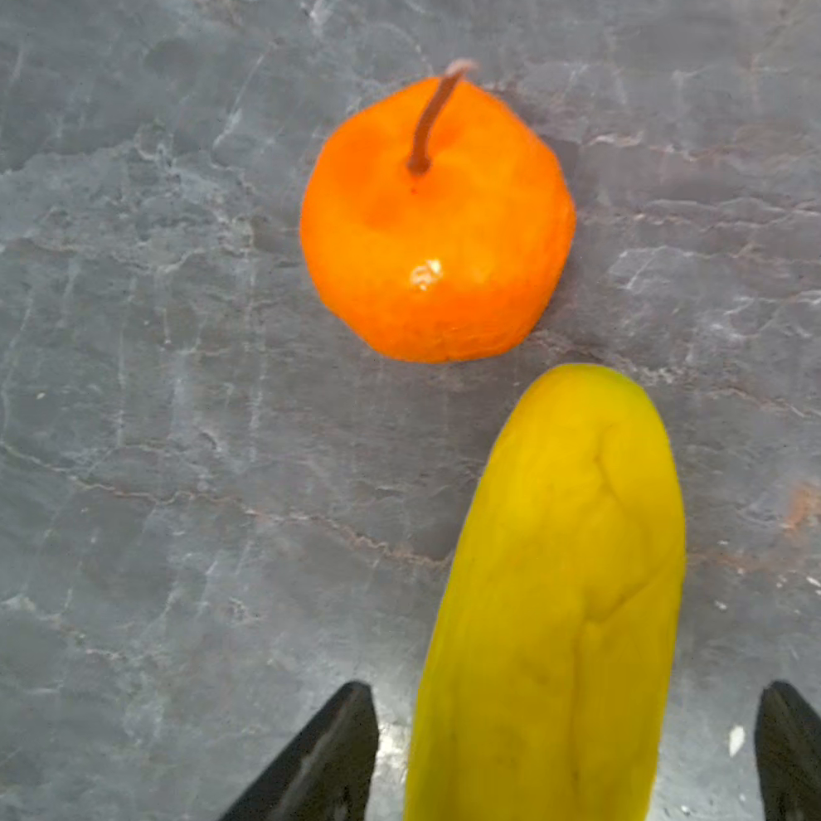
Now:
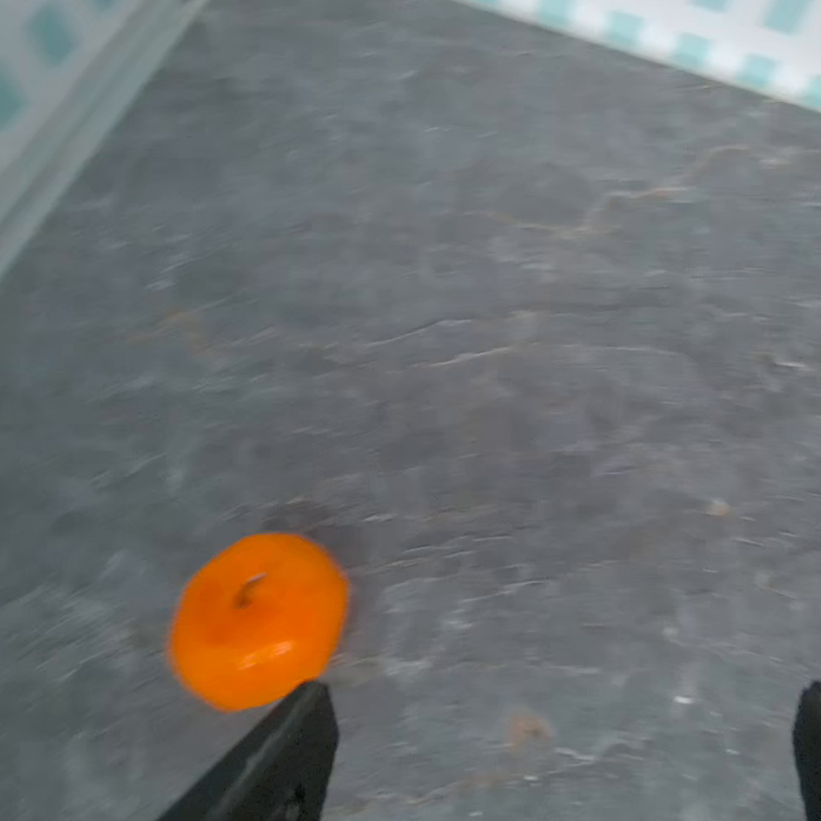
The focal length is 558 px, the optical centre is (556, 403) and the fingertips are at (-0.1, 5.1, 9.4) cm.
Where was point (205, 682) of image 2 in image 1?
[352, 299]
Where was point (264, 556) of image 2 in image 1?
[458, 107]
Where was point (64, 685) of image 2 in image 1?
[168, 279]
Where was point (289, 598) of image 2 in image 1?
[494, 180]
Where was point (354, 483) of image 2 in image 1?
[584, 78]
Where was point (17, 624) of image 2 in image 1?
[108, 182]
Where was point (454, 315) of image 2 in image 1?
out of view
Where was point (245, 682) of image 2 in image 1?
[413, 307]
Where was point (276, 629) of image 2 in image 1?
[470, 228]
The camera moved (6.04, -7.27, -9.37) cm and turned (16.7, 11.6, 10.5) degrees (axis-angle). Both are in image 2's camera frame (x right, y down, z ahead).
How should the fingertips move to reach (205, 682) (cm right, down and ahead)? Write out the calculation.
In image 1: (352, 299)
Lens distortion: small, but non-square pixels can throw off triangulation
Depth: about 19.9 cm
Right of the camera: about -12.6 cm
Down from the camera: about 9.4 cm
From the fingertips = (right, down, depth) - fingertips = (-12.6, 9.4, 19.9) - (-0.1, 5.1, 9.4) = (-12.5, 4.3, 10.5) cm
Would closing now pinch that exact spot? no
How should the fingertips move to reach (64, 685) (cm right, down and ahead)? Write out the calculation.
In image 1: (168, 279)
Lens distortion: small, but non-square pixels can throw off triangulation
Depth: about 22.1 cm
Right of the camera: about -19.6 cm
Down from the camera: about 10.5 cm
From the fingertips = (right, down, depth) - fingertips = (-19.6, 10.5, 22.1) - (-0.1, 5.1, 9.4) = (-19.5, 5.4, 12.7) cm
Would closing now pinch that exact spot? no
